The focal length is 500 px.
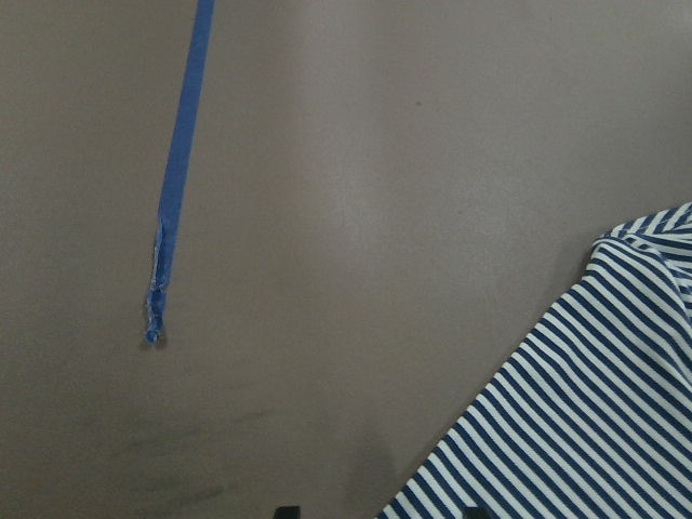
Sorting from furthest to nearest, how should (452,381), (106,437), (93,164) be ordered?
1. (93,164)
2. (452,381)
3. (106,437)

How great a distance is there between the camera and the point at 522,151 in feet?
0.877

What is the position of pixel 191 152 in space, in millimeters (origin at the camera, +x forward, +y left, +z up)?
(243, 75, 53)

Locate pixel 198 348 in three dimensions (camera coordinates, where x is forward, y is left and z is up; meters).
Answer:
(0.200, 0.059, -0.034)

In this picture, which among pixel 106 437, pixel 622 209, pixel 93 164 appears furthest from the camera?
pixel 622 209

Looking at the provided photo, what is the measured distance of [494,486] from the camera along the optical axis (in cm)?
18.7

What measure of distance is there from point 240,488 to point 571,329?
0.150 m

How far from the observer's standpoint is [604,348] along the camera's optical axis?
0.217m

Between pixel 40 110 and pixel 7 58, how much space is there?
0.043 meters

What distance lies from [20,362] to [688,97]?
0.375 m

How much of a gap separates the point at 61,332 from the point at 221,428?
0.074m

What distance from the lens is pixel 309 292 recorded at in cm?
21.6

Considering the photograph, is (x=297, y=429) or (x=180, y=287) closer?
(x=297, y=429)

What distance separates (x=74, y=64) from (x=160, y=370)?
17.5cm

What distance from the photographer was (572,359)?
8.38 inches

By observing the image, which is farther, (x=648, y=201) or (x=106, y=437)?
(x=648, y=201)

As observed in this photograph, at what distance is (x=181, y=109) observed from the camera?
255 millimetres

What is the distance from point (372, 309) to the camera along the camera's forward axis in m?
0.215

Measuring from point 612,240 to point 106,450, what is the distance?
230 mm

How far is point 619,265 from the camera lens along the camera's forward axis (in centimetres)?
22.4

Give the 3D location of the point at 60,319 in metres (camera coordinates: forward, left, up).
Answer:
(0.199, 0.113, -0.023)

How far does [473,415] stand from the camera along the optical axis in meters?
0.198

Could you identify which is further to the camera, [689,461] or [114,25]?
[114,25]
